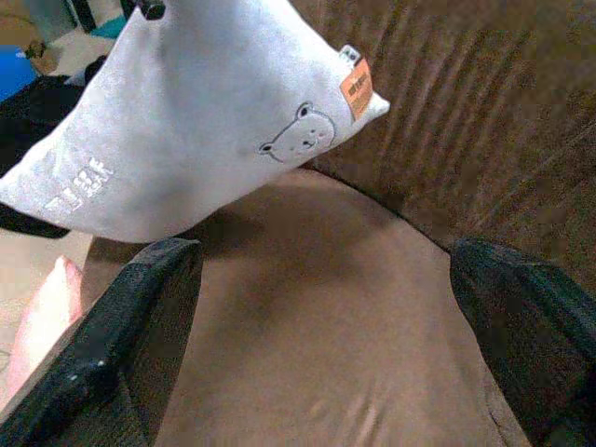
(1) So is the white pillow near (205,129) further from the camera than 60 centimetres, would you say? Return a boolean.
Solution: False
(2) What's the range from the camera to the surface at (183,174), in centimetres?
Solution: 39.5 centimetres
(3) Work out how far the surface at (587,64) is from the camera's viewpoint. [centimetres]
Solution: 42.1 centimetres
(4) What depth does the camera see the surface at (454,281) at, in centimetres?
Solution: 10.3 centimetres
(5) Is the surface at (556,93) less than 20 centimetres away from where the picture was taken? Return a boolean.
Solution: False
